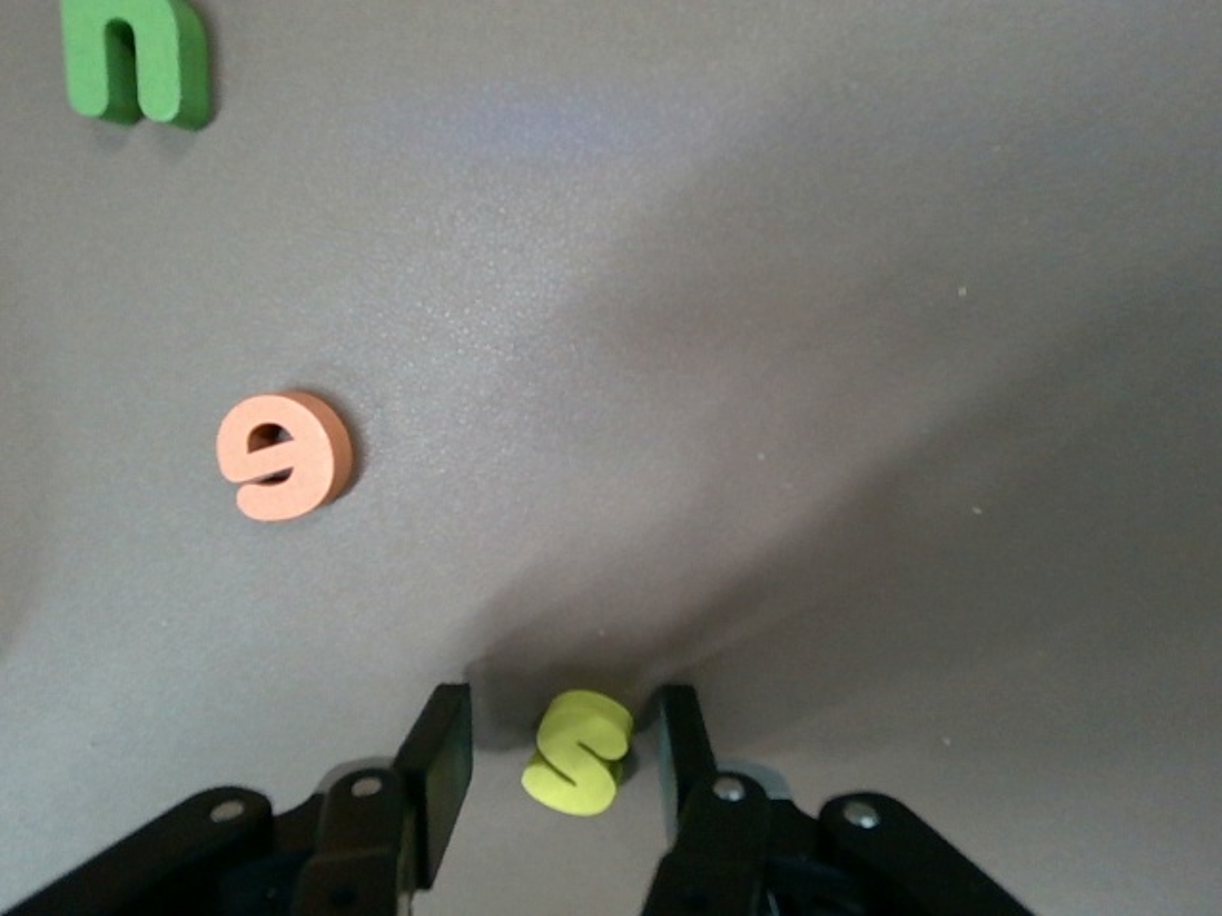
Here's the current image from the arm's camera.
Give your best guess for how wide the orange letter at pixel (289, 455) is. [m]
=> Probably around 0.027 m.
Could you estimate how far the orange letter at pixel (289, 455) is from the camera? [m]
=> 0.149 m.
